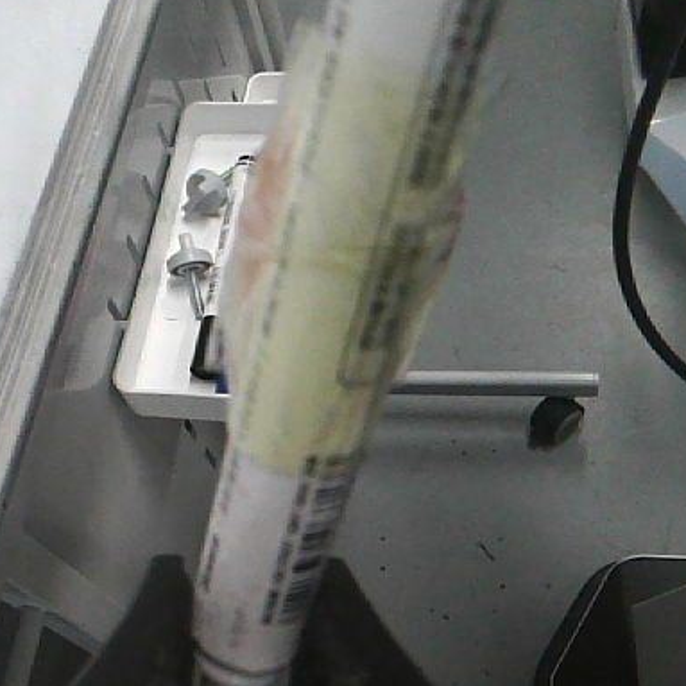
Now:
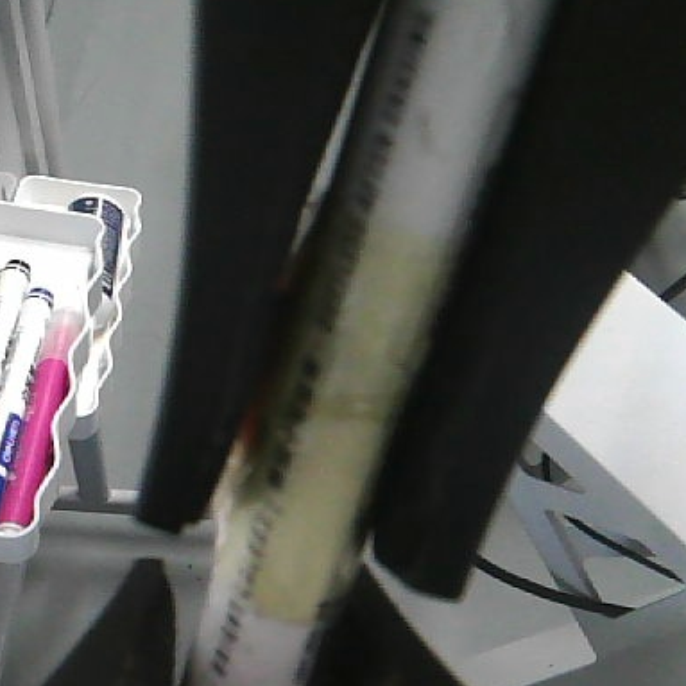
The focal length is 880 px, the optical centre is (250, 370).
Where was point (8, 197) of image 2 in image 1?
[237, 98]
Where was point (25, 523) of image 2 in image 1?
hidden
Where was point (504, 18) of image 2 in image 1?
out of view
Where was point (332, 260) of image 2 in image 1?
moved
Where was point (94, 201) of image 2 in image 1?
hidden
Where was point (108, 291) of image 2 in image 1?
hidden
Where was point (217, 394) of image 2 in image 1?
moved
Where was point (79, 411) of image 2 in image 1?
hidden
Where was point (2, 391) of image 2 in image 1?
hidden
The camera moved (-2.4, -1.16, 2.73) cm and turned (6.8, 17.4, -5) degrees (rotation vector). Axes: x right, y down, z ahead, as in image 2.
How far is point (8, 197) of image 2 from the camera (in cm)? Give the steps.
Same point in image 1: (237, 98)
Lens distortion: small
Corrected for the turn = (237, 98) rotated by (-6.8, -17.4, 5) degrees = (-15, 187)
Parallax in x = -15 − 8 = -23 px
Pixels from centre = -15 − 250 = -265 px
Depth = (focal length × move right − pixels from centre × move ahead) ÷ parallax = (880 × (-2.4) − (-265) × 2.73) ÷ (-23) = (-2112 − (-723.45)) ÷ (-23) = -1388.55 ÷ (-23) = 60.4 cm
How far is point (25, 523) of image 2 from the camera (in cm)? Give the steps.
Same point in image 1: hidden, so can't triangulate
Depth by eye ≈ 38.9 cm
